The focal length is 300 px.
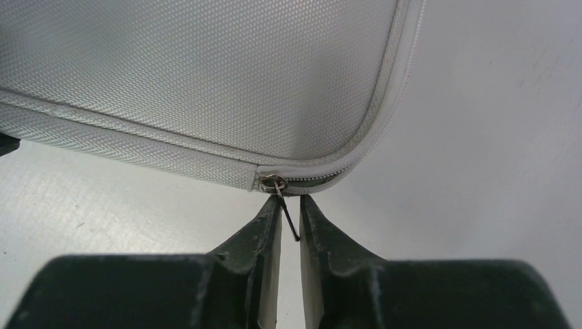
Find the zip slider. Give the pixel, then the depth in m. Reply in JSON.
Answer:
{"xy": [272, 182], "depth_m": 0.131}

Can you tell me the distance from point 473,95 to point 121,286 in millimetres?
273

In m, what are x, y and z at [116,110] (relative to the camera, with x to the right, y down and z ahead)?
(-0.073, -0.022, 0.120)

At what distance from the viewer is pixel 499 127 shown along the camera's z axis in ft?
0.806

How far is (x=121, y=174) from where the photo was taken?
199 mm

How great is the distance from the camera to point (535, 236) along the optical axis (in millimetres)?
265

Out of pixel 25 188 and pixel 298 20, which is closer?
pixel 298 20

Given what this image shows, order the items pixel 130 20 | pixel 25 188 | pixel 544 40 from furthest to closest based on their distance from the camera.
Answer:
1. pixel 544 40
2. pixel 25 188
3. pixel 130 20

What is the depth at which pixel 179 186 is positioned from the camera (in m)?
0.206

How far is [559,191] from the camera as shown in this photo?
0.264 metres

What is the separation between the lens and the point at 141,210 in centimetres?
20.4

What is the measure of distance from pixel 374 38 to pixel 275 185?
77 mm

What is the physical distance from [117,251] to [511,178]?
0.320m

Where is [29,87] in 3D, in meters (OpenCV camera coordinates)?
(-0.103, -0.030, 0.113)

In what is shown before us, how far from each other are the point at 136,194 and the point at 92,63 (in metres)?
0.109

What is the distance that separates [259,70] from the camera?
0.122m

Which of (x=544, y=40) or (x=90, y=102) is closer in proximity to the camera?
(x=90, y=102)

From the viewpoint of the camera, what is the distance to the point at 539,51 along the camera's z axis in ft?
0.800
